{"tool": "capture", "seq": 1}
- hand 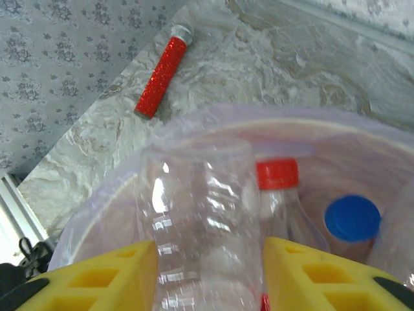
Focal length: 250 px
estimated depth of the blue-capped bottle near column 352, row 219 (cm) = 15.6
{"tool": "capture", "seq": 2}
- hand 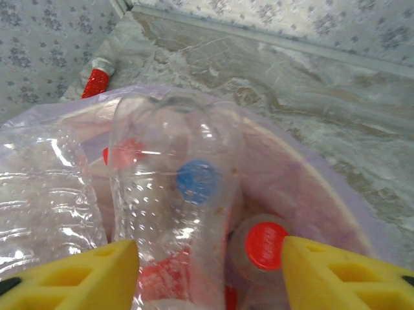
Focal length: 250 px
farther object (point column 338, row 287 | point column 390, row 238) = point column 390, row 238
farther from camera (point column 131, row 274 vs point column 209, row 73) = point column 209, row 73
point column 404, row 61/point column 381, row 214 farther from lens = point column 404, row 61
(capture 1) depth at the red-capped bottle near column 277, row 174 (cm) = 15.1
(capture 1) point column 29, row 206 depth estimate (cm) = 55.7
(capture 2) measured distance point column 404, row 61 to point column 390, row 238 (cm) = 31.5
